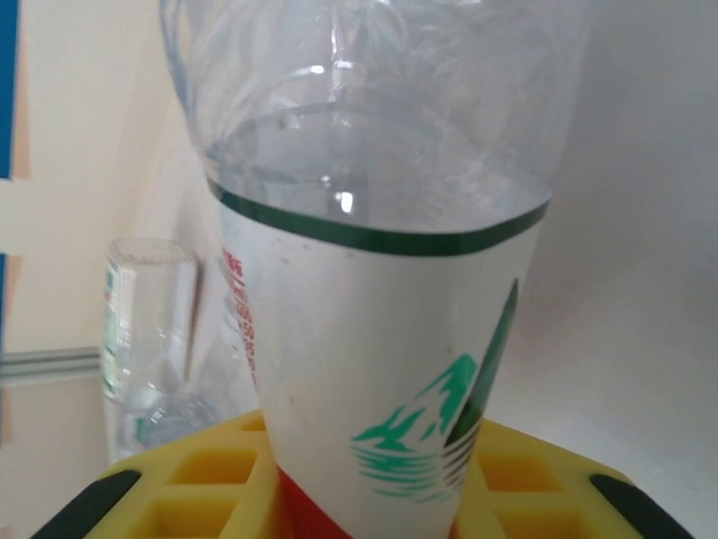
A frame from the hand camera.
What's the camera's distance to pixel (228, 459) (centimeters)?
roughly 7.2 centimeters

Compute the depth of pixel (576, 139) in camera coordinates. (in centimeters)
roughly 13.2 centimeters

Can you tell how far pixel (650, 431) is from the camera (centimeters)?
roughly 11.5 centimeters

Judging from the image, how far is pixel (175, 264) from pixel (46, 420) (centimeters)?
roughly 55.7 centimeters

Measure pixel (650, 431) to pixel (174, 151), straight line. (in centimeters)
roughly 44.6 centimeters

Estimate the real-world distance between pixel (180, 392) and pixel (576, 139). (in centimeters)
roughly 37.6 centimeters

